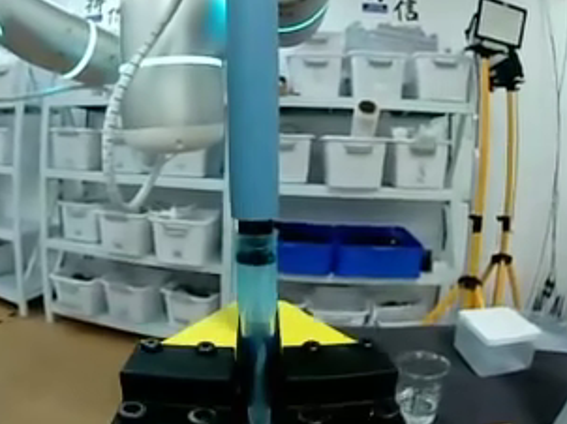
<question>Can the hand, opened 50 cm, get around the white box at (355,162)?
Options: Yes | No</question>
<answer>Yes</answer>
